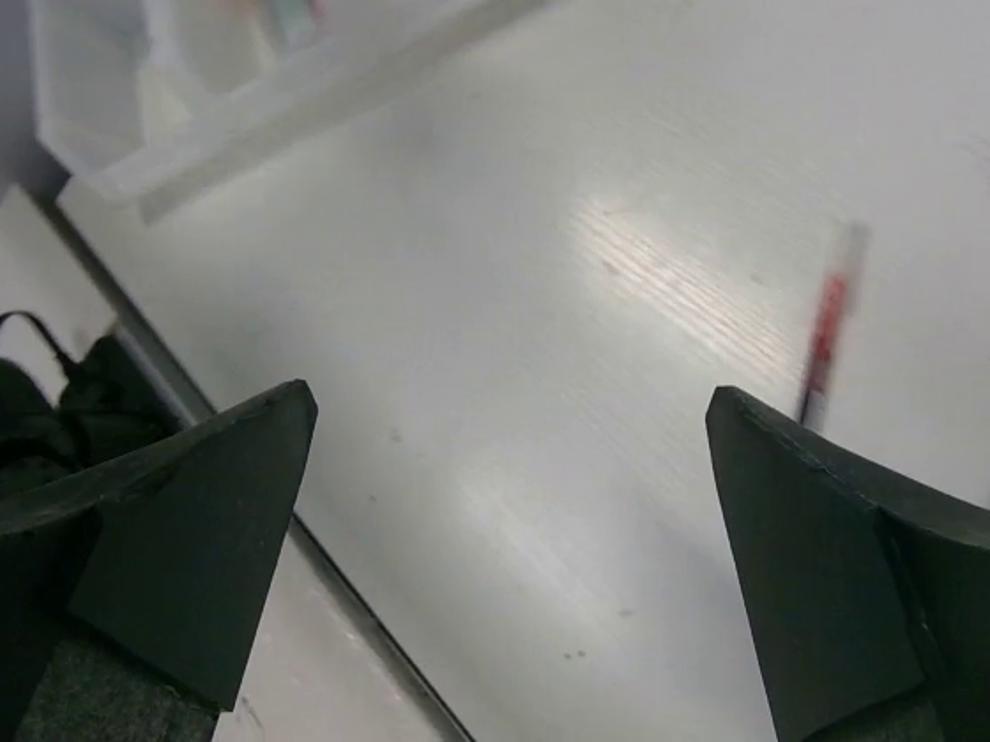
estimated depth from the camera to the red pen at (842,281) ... 0.329 m
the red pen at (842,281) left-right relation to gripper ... right
